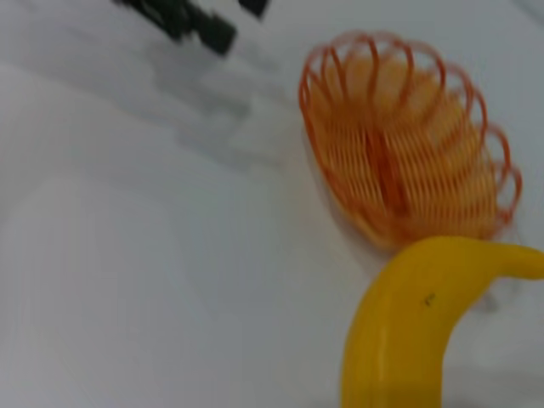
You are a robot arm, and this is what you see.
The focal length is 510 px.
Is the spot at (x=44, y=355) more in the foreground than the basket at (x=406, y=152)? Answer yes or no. yes
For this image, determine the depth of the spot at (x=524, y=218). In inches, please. It's about 13.5 inches away.
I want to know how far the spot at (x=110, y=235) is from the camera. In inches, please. About 12.0 inches from the camera.
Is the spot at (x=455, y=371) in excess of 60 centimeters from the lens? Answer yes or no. no
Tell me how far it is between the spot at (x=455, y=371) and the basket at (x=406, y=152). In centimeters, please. I'd say 15.3 centimeters.
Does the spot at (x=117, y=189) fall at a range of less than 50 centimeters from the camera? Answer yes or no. yes
